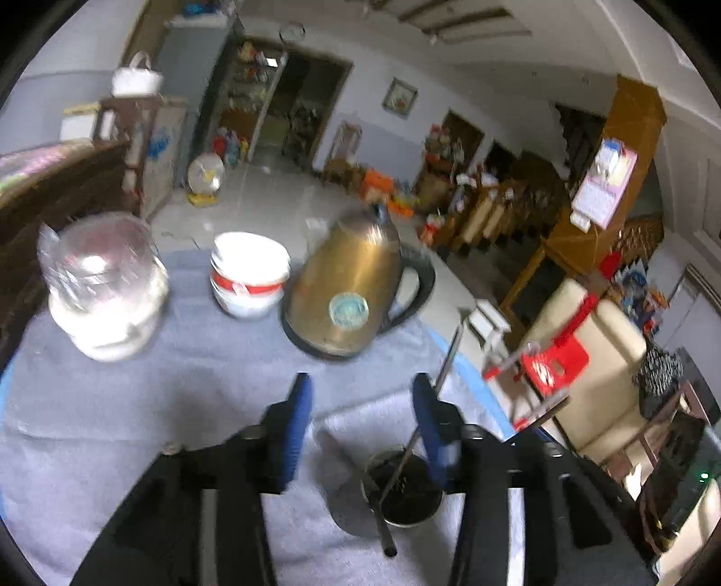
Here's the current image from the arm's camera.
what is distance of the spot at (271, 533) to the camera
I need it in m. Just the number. 0.20
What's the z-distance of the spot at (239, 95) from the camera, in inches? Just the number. 115
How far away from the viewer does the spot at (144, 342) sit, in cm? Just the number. 29
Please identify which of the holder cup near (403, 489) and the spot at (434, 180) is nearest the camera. holder cup near (403, 489)
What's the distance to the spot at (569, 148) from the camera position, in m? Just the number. 3.24
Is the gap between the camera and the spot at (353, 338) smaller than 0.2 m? no
